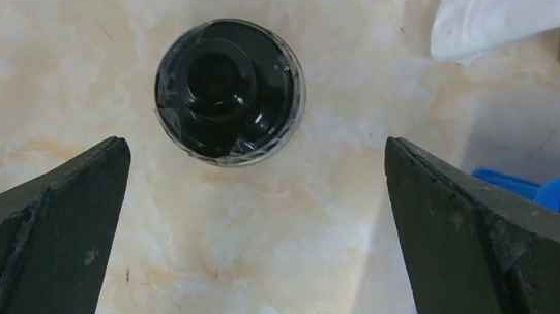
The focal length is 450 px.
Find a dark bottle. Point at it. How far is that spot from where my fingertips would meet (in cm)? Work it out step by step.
Where the fingertips would meet: at (254, 150), depth: about 14.9 cm
Dark bottle: at (230, 87), depth: about 14.0 cm
Forward = object depth - fingertip depth = 14.0 - 14.9 = -0.9 cm
Right of the fingertips: about -0.8 cm
Down from the fingertips: about -2.1 cm
Straight-line distance = sqrt(forward^2 + right^2 + down^2) = sqrt((-0.9)^2 + (-0.8)^2 + (-2.1)^2) = 2.4 cm
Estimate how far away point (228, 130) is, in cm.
16.4
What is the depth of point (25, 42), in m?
0.29
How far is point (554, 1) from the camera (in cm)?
19.6
